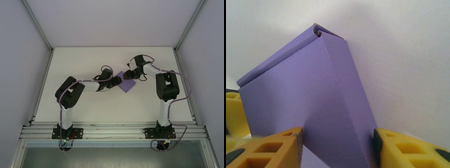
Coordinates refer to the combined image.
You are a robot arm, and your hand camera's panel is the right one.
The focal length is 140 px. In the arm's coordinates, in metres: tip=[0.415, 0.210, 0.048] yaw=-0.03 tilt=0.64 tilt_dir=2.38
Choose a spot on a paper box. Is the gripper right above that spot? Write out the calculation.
Paper box: at (307, 94)
Where the gripper would land: (340, 135)
Gap right in the picture ≈ -0.018 m
Gap up in the picture ≈ 0.028 m
Picture right, in the arm's axes = (cos(yaw), sin(yaw)) = (cos(-0.03), sin(-0.03)) = (1.000, -0.030)
Picture up, in the arm's axes = (-sin(yaw), cos(yaw)) = (0.030, 1.000)
Move = gap right × picture right + gap up × picture up = -0.018 × (1.000, -0.030) + 0.028 × (0.030, 1.000) = (-0.017, 0.029) m
Goal = tip + move = (0.415, 0.210) + (-0.017, 0.029) = (0.398, 0.239) m
Length of the move = √((-0.017)² + 0.029²) = 0.034 m
Lined up (within 0.02 m)? 0.034 ≥ 0.02, so no
